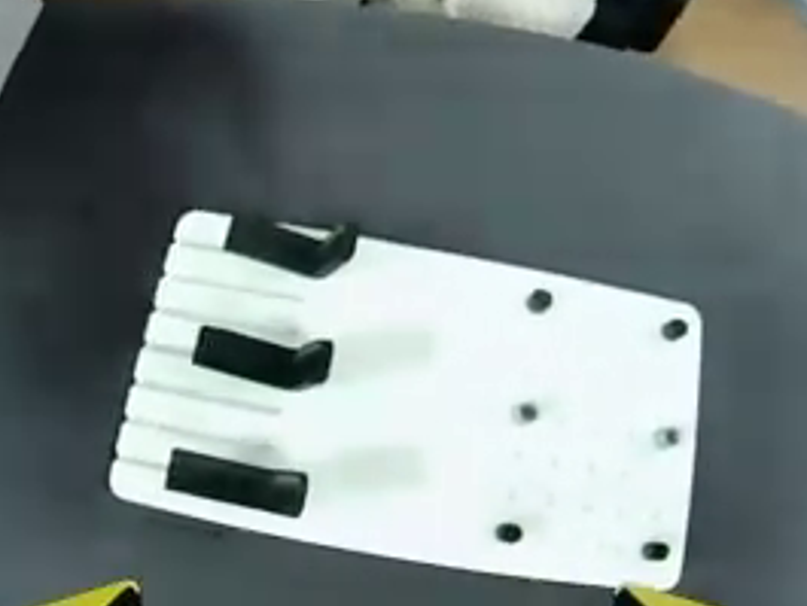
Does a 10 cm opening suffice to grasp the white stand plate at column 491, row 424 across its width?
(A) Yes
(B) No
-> (B) No
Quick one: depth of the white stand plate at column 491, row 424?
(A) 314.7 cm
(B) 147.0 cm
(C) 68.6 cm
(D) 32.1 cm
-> (D) 32.1 cm
